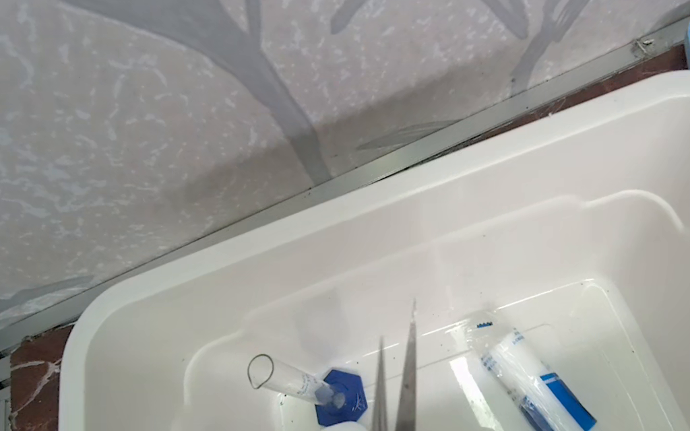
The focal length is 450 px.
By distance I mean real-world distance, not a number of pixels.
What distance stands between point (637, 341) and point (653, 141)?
155 mm

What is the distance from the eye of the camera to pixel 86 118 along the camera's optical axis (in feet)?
1.093

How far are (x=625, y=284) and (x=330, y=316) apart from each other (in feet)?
0.671

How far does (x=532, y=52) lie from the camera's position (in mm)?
402

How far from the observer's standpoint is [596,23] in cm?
39.7

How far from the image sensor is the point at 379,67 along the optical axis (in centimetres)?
36.9

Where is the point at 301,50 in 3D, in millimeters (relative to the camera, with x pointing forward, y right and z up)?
(339, -29, 108)

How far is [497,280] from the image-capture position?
0.295m

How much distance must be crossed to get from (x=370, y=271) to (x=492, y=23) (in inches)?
9.09

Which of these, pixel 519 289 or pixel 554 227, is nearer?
pixel 554 227

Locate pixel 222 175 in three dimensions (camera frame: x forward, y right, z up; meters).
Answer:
(0.411, -0.104, 0.031)

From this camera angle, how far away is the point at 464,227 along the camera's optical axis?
239mm

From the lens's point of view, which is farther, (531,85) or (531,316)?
(531,85)

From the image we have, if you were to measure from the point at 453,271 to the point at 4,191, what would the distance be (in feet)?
1.081

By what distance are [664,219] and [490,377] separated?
15.0 centimetres

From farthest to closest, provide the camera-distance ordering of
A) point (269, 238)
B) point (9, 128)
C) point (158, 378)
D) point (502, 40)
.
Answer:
point (502, 40)
point (9, 128)
point (158, 378)
point (269, 238)

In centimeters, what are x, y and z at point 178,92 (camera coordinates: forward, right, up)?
(33.7, -11.4, 7.9)

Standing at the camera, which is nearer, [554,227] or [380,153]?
[554,227]

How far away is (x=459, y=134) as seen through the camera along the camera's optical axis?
0.427m

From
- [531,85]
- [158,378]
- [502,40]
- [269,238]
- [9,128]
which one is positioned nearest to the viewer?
[269,238]

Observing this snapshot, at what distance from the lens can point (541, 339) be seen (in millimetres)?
314

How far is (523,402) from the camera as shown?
0.914 ft

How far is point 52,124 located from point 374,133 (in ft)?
0.795
